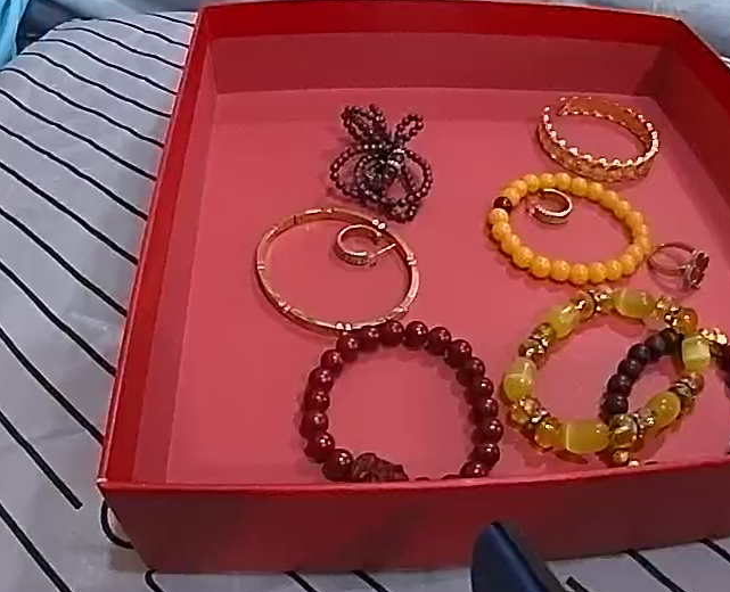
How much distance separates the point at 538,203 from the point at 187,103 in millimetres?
143

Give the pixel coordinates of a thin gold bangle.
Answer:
(336, 263)

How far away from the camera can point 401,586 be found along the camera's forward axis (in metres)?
0.170

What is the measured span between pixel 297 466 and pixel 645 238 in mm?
161

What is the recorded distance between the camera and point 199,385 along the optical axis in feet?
0.686

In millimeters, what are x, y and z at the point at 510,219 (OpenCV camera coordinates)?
(58, -30, 270)

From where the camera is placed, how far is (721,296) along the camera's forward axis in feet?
0.811

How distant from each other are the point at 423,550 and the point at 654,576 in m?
0.071

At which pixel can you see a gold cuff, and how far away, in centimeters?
(599, 139), 31.4 centimeters

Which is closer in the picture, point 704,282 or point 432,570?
point 432,570

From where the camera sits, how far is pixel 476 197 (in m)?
0.279

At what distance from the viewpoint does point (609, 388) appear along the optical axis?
21.1cm

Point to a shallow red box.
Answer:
(521, 510)

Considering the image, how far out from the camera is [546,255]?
10.12 inches

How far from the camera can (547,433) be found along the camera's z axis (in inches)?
7.75

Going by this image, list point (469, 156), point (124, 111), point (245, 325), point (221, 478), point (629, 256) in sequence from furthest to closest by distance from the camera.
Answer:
1. point (124, 111)
2. point (469, 156)
3. point (629, 256)
4. point (245, 325)
5. point (221, 478)

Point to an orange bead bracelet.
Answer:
(569, 223)

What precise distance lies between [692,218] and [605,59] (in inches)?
3.90

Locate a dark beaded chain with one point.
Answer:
(376, 164)

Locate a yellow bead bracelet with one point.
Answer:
[595, 383]

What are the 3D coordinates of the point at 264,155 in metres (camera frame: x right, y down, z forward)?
(-0.041, -0.060, 0.292)

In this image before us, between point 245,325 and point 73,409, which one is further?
point 245,325

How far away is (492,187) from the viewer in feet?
0.930
